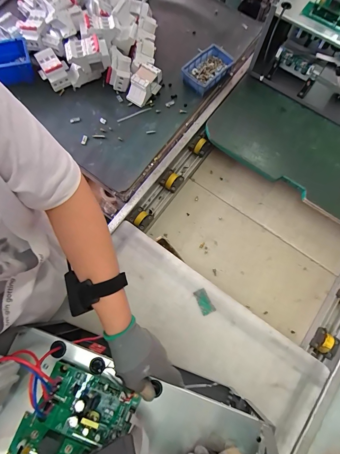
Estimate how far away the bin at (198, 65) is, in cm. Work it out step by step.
Endpoints: (188, 85), (226, 51)
True span ≈ 15.2 cm
Span in pixels = sqrt((226 - 188)^2 + (85 - 51)^2) = 51 px
Focal length ≈ 270 px
Depth = focal length * true span / span in pixels = 270 * 15.2 / 51 = 80.5 cm
